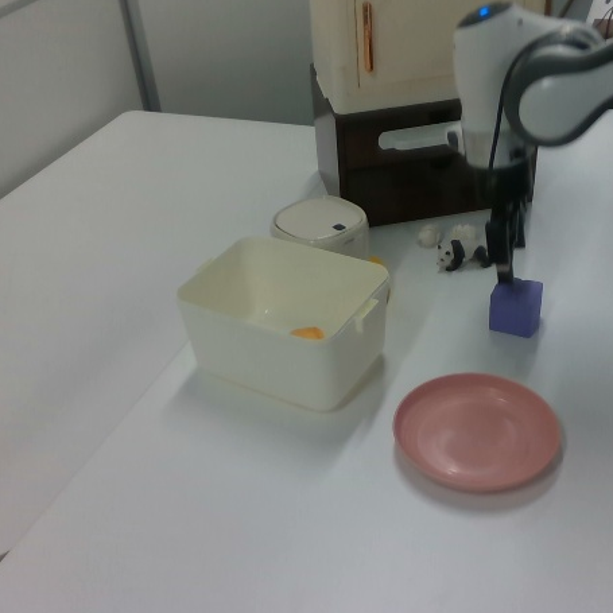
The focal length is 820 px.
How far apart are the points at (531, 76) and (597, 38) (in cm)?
13.3
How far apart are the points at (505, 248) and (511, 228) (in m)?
0.046
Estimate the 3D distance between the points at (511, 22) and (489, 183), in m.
0.201
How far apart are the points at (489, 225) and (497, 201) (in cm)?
3.6
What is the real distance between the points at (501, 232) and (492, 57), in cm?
21.9
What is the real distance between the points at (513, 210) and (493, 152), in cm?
10.0
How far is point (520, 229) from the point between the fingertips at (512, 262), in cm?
5.2
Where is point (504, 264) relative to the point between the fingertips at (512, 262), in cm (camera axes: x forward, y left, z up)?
-5.4, 2.2, -0.7
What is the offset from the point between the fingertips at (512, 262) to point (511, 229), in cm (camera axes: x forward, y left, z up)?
-5.8, 1.4, 3.9
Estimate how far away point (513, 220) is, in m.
1.084
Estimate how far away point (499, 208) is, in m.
1.068
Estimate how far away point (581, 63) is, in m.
0.852
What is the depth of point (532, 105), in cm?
87.7
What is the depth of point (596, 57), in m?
0.846
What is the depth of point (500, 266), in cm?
109.7
